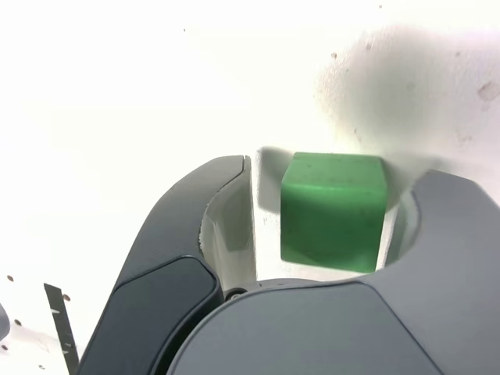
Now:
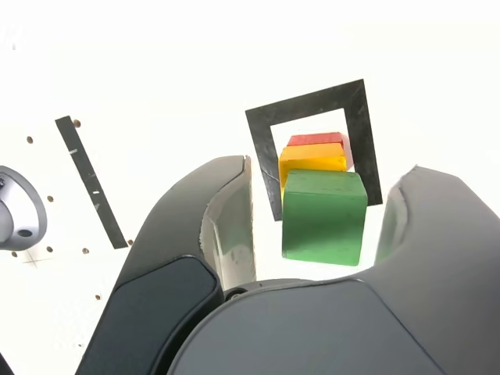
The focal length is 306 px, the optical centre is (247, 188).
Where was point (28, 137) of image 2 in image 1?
[10, 276]
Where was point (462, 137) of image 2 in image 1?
out of view
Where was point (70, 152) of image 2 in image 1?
[52, 311]
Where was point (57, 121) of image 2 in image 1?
[46, 285]
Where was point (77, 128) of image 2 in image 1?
[66, 300]
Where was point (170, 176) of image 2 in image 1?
out of view
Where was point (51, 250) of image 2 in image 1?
[5, 349]
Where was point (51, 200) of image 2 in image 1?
[19, 324]
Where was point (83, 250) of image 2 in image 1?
[39, 366]
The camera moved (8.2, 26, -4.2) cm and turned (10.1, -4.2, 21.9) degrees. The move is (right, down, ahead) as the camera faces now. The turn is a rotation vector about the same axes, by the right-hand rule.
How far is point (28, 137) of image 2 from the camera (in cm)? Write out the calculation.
Same point in image 1: (10, 276)
Lens distortion: small
With the camera's turn undone = (10, 276) rotated by (-10.1, 4.2, -21.9) degrees = (85, 415)
Disparity in y = 415 − 137 = 278 px
Pixels from centre = 415 − 188 = 227 px
Depth = (focal length × move down − pixels from centre × move ahead) ÷ disparity = (306 × 26 − 227 × (-4.2)) ÷ 278 = (7956 − (-953.4)) ÷ 278 = 8909.4 ÷ 278 = 32.0 cm
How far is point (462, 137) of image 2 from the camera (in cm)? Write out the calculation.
Same point in image 1: out of view, so can't triangulate
Estimated depth ≈ 23.4 cm
